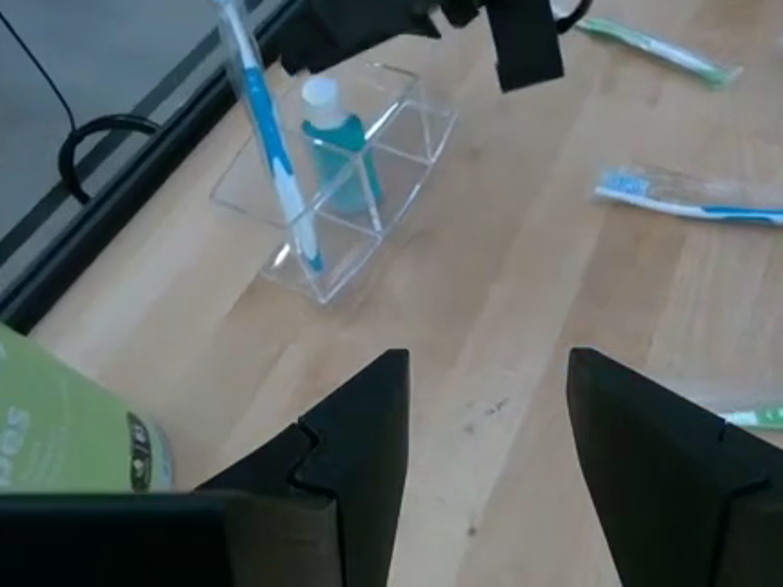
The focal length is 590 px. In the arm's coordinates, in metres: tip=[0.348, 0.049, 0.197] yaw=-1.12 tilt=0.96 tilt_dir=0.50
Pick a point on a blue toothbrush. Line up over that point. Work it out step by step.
Blue toothbrush: at (255, 115)
Going straight down, the gripper lands at: (484, 553)
Gap right in the image ≈ -0.102 m
Gap up in the image ≈ 0.176 m
Image right, in the arm's axes = (cos(yaw), sin(yaw)) = (cos(-1.12), sin(-1.12)) = (0.436, -0.900)
Image up, in the arm's axes = (-sin(yaw), cos(yaw)) = (0.900, 0.436)
Move = gap right × image right + gap up × image up = -0.102 × (0.436, -0.900) + 0.176 × (0.900, 0.436) = (0.114, 0.169) m
Target = tip + move = (0.348, 0.049) + (0.114, 0.169) = (0.462, 0.218) m
Distance to move = √(0.114² + 0.169²) = 0.204 m
Lined up before the move (within 0.02 m)? 0.204 ≥ 0.02, so no
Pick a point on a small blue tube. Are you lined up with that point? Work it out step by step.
Small blue tube: at (333, 148)
Going straight down, the gripper lands at: (484, 553)
Gap right in the image ≈ -0.073 m
Gap up in the image ≈ 0.187 m
Image right, in the arm's axes = (cos(yaw), sin(yaw)) = (cos(-1.12), sin(-1.12)) = (0.436, -0.900)
Image up, in the arm's axes = (-sin(yaw), cos(yaw)) = (0.900, 0.436)
Move = gap right × image right + gap up × image up = -0.073 × (0.436, -0.900) + 0.187 × (0.900, 0.436) = (0.136, 0.147) m
Target = tip + move = (0.348, 0.049) + (0.136, 0.147) = (0.484, 0.196) m
Distance to move = √(0.136² + 0.147²) = 0.200 m
Lined up (within 0.02 m)? 0.200 ≥ 0.02, so no
